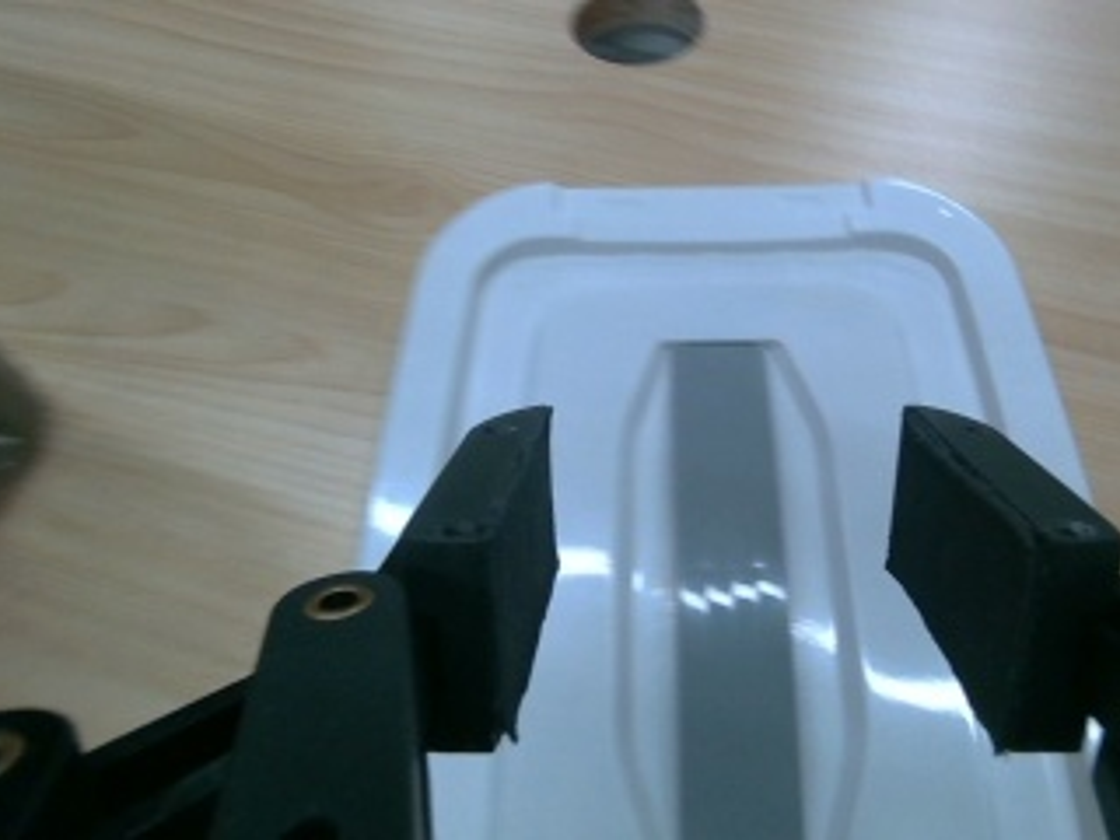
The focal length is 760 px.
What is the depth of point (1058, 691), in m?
0.07
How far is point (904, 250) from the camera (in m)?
0.22
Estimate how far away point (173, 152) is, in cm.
25.3
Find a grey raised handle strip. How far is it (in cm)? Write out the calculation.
Position in the image: (729, 509)
Opposite edges: (676, 592), (785, 590)
Apparent size = sqrt((785 - 676)^2 + (592 - 590)^2) = 109 px
Physical size ≈ 2.5 cm
Distance = focal length * physical size / apparent size = 760 * 2.5 / 109 = 17.4 cm
